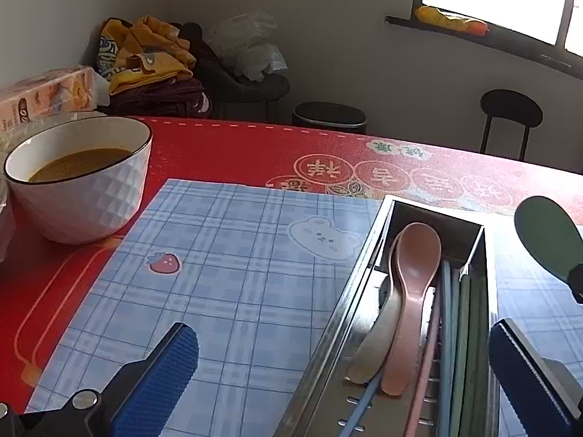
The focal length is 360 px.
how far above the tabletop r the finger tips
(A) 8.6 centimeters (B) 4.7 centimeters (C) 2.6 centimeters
A
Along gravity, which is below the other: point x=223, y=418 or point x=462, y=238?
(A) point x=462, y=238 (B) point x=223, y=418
B
